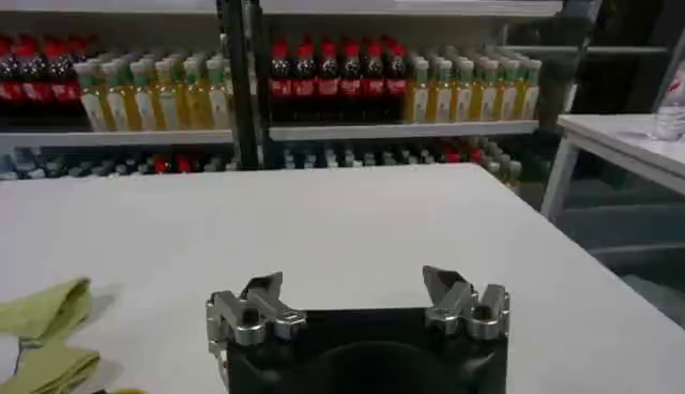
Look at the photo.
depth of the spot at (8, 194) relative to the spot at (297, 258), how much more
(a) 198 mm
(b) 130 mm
(b)
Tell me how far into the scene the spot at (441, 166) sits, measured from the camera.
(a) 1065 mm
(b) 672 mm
(b)
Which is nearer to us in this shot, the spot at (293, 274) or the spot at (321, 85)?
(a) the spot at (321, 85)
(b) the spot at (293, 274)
(b)
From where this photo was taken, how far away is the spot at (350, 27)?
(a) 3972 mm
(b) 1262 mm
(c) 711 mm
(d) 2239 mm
(b)
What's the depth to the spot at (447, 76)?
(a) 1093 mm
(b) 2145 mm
(a)
